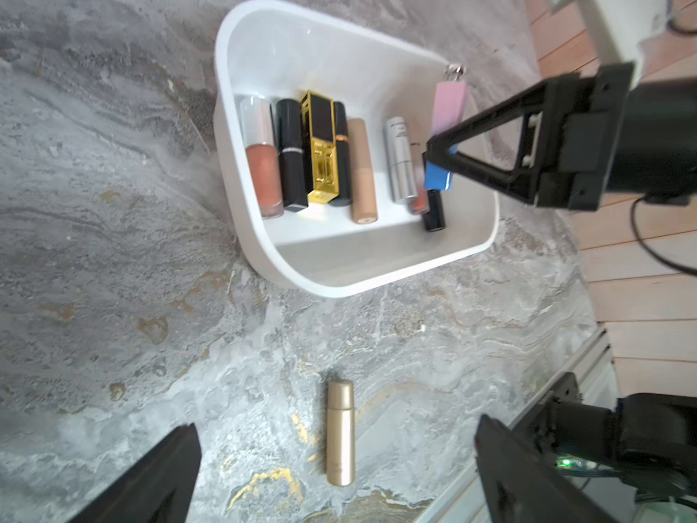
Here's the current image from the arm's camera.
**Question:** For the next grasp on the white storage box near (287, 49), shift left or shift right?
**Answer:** left

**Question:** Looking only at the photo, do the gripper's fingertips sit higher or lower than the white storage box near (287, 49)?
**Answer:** lower

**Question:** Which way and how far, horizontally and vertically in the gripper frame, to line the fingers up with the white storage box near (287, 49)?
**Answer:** left by 1.3 inches; up by 4.8 inches

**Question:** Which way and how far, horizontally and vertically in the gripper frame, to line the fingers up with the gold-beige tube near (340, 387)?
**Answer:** right by 0.1 inches; down by 3.1 inches

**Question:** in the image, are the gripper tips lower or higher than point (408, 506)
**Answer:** higher

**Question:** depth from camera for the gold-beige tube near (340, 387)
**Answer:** 8.3 inches

